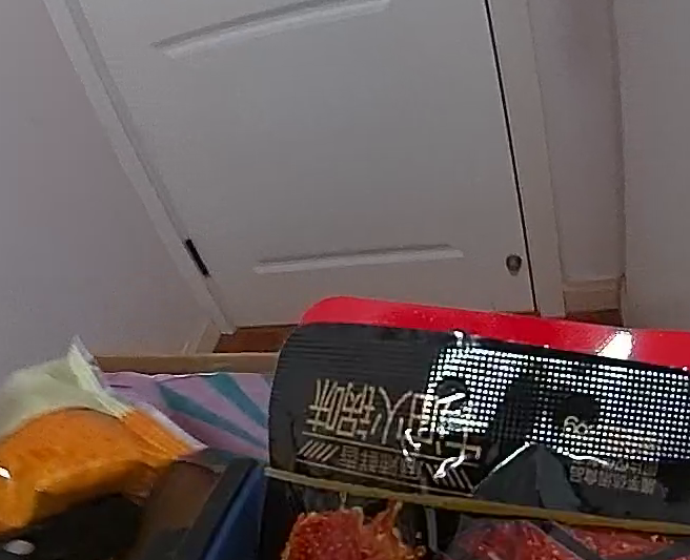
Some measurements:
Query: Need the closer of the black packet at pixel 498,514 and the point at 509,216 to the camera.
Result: The black packet at pixel 498,514 is nearer.
